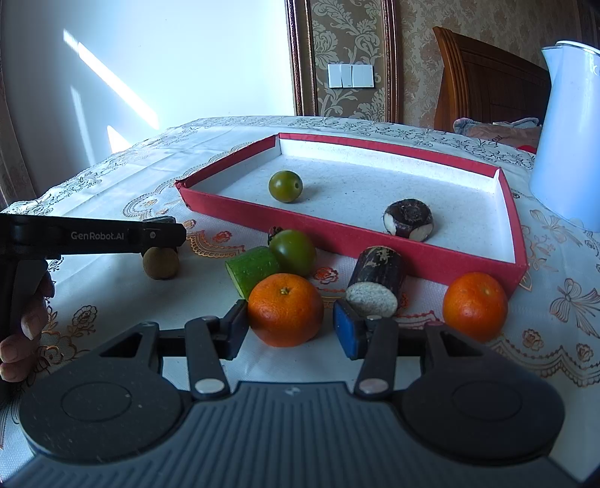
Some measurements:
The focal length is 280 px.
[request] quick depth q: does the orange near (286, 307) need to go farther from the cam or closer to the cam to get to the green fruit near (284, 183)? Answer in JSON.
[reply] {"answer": "farther"}
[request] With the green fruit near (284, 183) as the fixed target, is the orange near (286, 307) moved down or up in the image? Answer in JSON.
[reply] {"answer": "up"}
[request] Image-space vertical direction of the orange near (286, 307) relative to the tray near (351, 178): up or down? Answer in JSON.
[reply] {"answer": "down"}
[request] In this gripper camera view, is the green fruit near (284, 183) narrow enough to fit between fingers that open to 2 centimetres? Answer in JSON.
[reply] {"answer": false}
